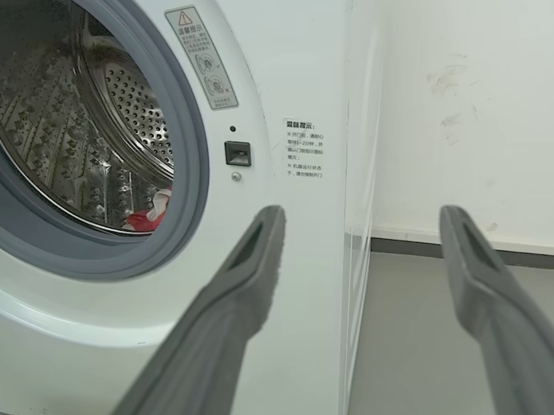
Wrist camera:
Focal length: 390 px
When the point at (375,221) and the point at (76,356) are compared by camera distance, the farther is the point at (375,221).
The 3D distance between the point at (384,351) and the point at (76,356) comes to 505 millimetres.
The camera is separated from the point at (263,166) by 356 millimetres.
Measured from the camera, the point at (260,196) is 373 millimetres away.
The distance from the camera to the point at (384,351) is 747 millimetres.
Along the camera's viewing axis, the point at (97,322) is 528 millimetres out.
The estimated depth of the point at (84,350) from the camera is 533 millimetres.
